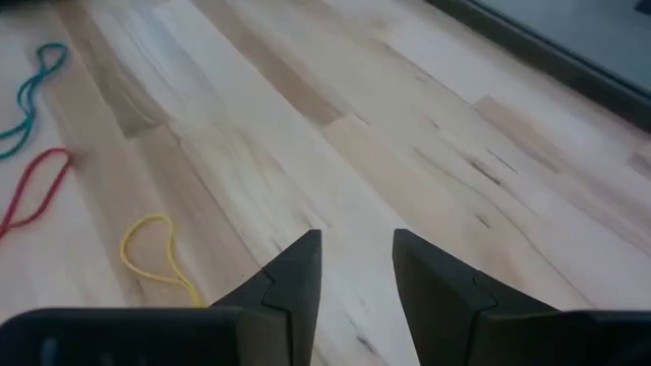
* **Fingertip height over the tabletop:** 0.107 m
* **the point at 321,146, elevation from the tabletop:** 0.000 m
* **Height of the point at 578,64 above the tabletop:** 0.017 m
